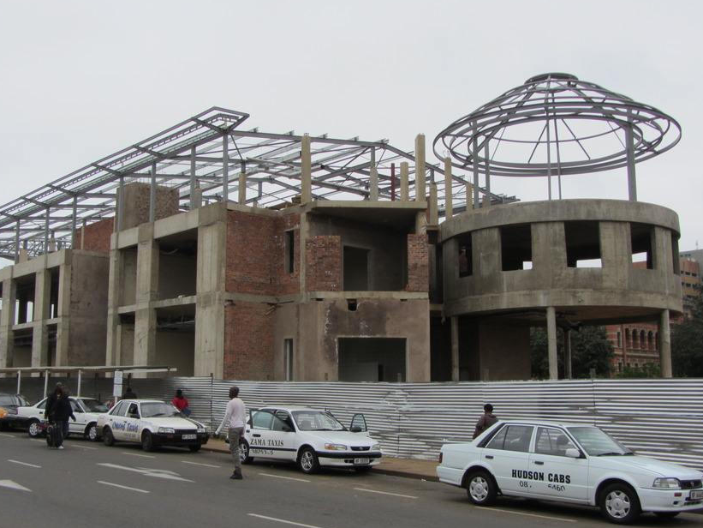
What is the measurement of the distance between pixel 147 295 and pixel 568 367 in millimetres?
20468

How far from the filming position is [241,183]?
34.3 m

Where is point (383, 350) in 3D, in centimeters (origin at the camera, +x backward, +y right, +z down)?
(-3371, 136, 370)

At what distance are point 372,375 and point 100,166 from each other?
609 inches

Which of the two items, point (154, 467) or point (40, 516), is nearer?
point (40, 516)

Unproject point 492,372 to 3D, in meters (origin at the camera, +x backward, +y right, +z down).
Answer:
(-36.82, 6.62, 5.08)

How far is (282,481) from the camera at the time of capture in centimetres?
1554

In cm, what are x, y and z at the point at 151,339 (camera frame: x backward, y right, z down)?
(-3360, -864, 327)

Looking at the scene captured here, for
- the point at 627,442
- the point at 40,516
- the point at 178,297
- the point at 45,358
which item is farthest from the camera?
the point at 45,358

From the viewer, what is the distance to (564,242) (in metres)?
30.7

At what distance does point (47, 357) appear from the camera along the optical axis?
47.2m

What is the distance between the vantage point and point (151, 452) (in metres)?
21.6

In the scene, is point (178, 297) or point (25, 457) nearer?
point (25, 457)

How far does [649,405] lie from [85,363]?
31643 millimetres

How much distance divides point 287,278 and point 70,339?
14.9m

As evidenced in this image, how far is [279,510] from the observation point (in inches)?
451

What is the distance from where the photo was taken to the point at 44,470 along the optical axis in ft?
51.9

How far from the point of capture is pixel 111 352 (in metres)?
36.2

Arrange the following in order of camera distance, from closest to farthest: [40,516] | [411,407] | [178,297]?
1. [40,516]
2. [411,407]
3. [178,297]

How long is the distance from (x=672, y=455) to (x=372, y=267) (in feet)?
64.7

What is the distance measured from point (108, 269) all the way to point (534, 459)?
3391 centimetres

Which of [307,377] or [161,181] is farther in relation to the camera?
[161,181]

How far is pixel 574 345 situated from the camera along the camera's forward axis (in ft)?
215
